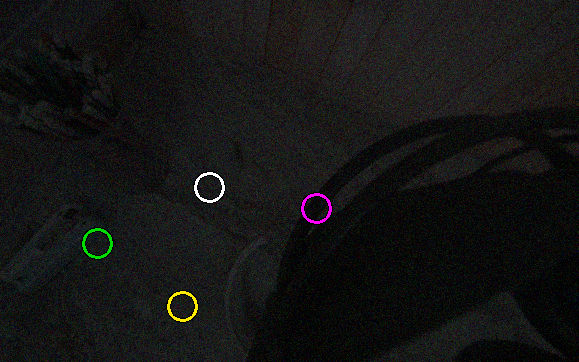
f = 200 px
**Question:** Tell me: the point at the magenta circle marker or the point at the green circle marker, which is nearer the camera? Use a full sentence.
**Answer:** Weighing the point at the magenta circle marker against the point at the green circle marker for camera distance, the nearer is the point at the magenta circle marker.

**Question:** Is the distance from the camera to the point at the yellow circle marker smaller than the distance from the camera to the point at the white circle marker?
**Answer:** yes

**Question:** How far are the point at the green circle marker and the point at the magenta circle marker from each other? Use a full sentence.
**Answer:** The Euclidean distance from the point at the green circle marker to the point at the magenta circle marker measures 364 mm.

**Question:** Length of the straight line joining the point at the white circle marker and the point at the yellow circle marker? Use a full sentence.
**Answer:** The 3D distance between the point at the white circle marker and the point at the yellow circle marker comes to 171 mm.

